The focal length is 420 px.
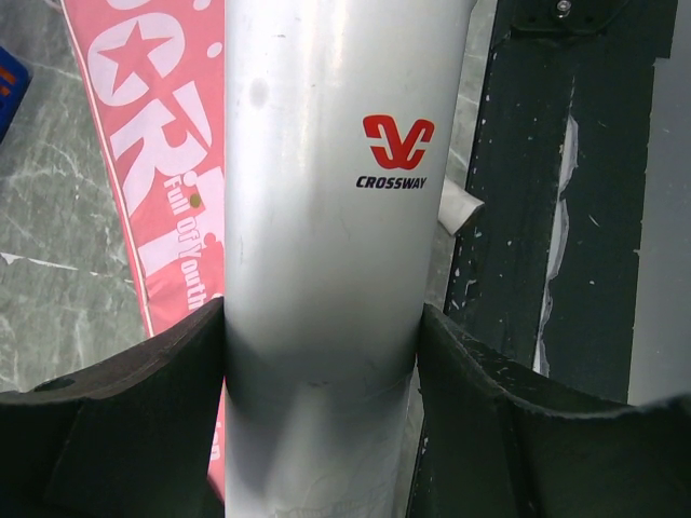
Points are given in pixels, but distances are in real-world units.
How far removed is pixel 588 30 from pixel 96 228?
449 millimetres

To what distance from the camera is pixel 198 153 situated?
34.7 centimetres

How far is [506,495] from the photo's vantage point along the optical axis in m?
0.070

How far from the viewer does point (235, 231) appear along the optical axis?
0.362ft

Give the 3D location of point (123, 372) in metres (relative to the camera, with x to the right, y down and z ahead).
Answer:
(-0.044, 0.022, 0.083)

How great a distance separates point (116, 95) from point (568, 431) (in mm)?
444

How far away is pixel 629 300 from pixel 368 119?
259 mm

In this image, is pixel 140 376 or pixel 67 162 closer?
pixel 140 376

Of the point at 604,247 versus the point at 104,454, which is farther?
the point at 604,247

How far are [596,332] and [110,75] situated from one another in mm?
454

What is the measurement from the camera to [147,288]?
348mm

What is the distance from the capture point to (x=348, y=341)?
110 millimetres

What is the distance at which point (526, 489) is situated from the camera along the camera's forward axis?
64 millimetres

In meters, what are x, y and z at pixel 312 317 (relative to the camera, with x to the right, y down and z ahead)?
(-0.008, 0.014, 0.107)

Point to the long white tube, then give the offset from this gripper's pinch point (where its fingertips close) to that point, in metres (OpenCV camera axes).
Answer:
(324,216), offset (0.001, -0.028, -0.050)

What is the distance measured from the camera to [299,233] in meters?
0.101

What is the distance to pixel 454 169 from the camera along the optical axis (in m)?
0.325

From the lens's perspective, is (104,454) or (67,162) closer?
(104,454)
